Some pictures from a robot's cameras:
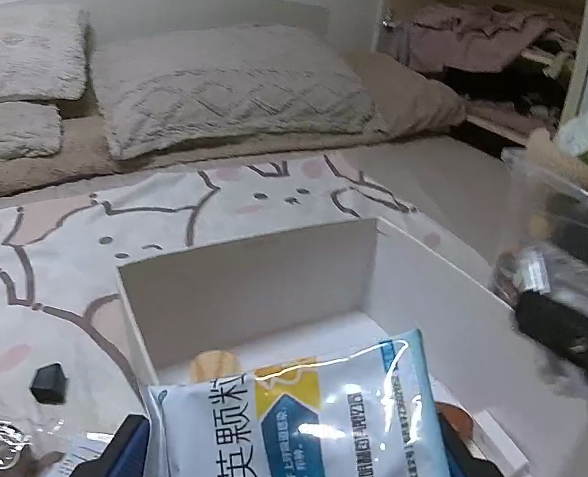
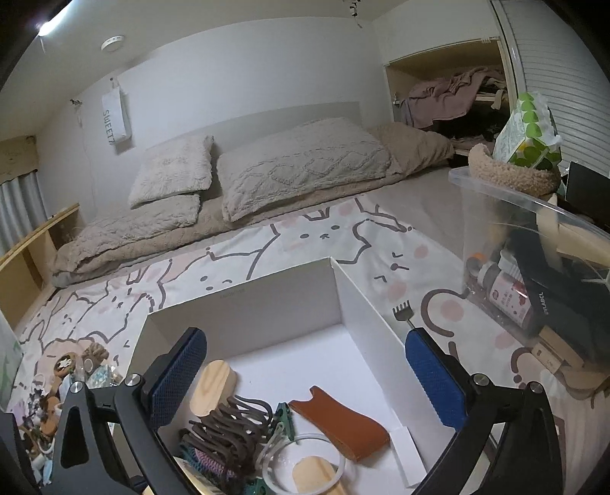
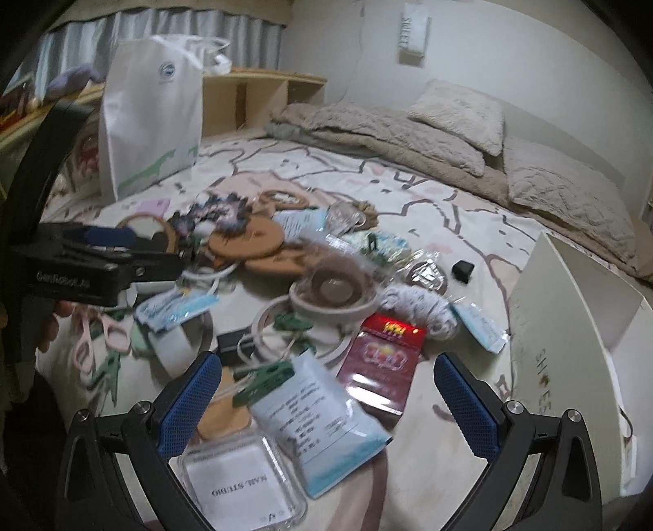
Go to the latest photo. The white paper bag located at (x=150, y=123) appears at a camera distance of 0.345 meters.
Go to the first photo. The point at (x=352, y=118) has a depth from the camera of 1.007 meters.
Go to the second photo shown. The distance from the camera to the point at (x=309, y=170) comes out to 0.784 meters.
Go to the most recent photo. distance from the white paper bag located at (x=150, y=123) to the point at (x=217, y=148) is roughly 0.345 meters
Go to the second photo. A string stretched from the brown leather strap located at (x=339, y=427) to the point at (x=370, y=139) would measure 0.958 meters.
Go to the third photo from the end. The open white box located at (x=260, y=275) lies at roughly 0.363 meters from the camera.
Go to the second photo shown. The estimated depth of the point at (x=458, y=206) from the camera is 0.567 meters.
